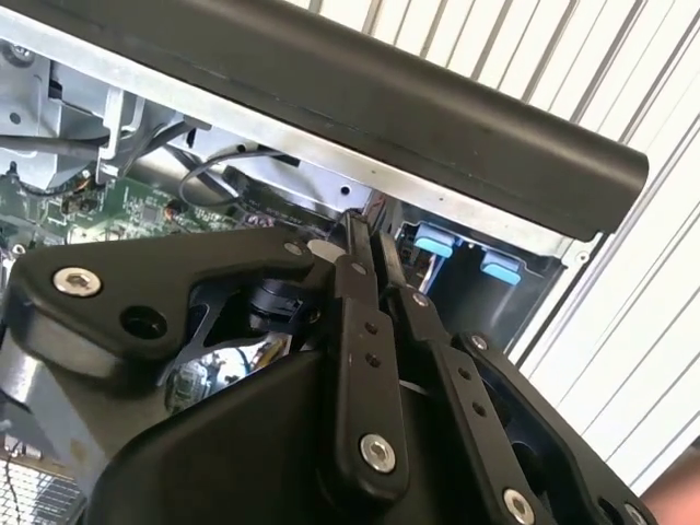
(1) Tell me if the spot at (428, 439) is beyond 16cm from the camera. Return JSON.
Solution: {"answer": false}
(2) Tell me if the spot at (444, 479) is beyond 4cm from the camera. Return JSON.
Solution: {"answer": true}
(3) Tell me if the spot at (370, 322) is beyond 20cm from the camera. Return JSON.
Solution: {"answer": false}
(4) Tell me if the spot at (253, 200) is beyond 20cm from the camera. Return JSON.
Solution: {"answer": true}
